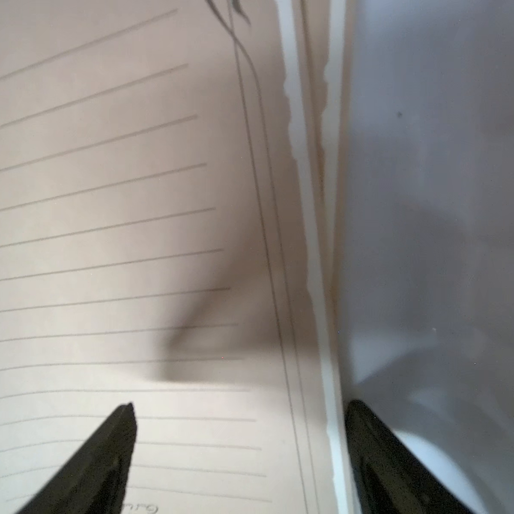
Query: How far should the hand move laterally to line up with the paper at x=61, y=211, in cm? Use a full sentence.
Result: With respect to the gripper tips, the lateral displacement of the paper at x=61, y=211 is 5.8 centimeters left.
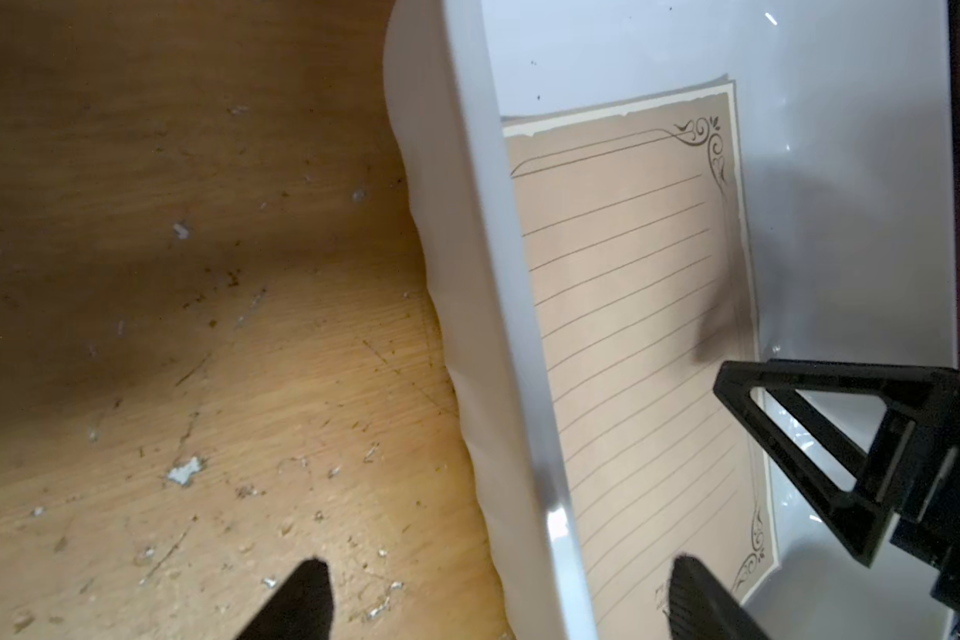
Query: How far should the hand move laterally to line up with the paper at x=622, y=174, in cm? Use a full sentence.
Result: With respect to the gripper tips, the lateral displacement of the paper at x=622, y=174 is 5.3 centimeters right.
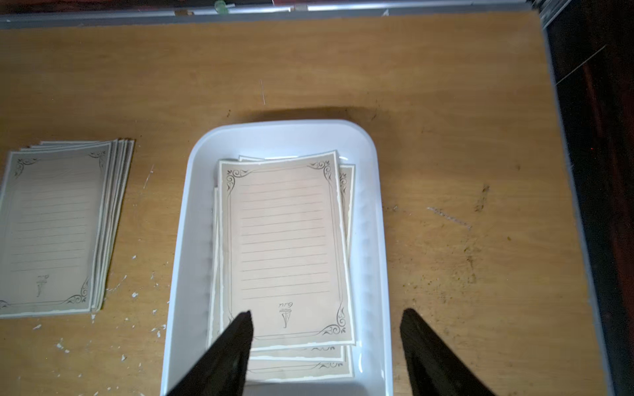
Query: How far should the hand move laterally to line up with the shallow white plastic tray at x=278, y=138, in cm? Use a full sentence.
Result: With respect to the gripper tips, the lateral displacement of the shallow white plastic tray at x=278, y=138 is 6.3 centimeters left.
